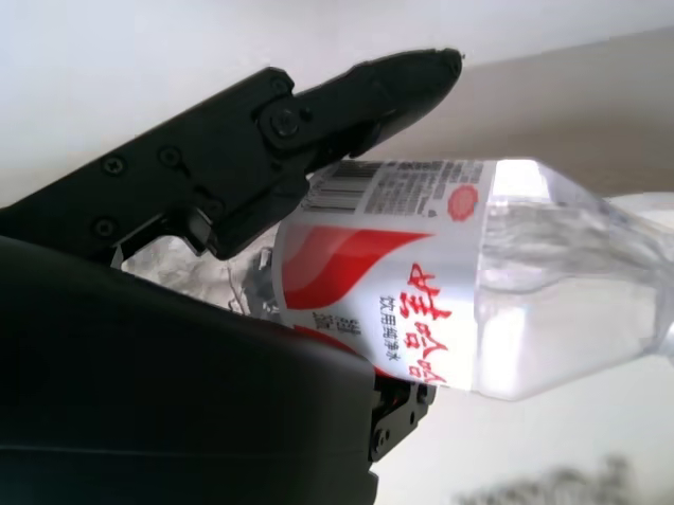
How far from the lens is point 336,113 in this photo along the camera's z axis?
85 millimetres

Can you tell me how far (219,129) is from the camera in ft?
0.25

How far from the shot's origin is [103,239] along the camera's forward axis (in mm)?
68

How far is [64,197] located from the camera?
6.6 cm

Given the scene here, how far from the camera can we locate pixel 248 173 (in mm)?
79

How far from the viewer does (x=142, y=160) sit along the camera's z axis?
0.235ft

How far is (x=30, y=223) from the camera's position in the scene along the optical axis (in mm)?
64

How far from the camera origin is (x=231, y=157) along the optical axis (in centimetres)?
7.8

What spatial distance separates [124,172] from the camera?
7.0 centimetres
